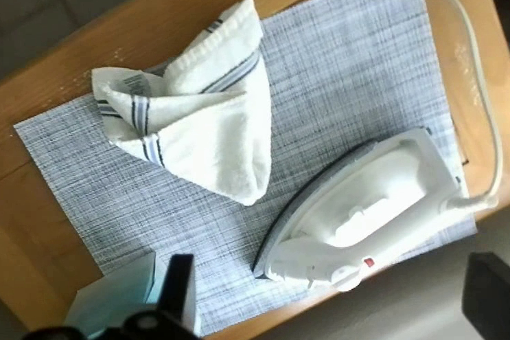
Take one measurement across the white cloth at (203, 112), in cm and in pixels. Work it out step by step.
True size: about 16.8 cm
Endpoints: (108, 139), (269, 94)
Size in the image = sqrt((269 - 108)^2 + (139 - 94)^2) = 167 px
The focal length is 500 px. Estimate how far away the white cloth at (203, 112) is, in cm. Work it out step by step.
Distance = focal length * true size / size in the image = 500 * 16.8 / 167 = 50.3 cm
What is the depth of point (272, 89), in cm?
53.6
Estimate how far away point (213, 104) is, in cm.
48.6
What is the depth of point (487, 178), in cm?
59.0
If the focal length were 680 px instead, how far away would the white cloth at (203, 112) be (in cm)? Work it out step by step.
Distance = focal length * true size / size in the image = 680 * 16.8 / 167 = 68.4 cm
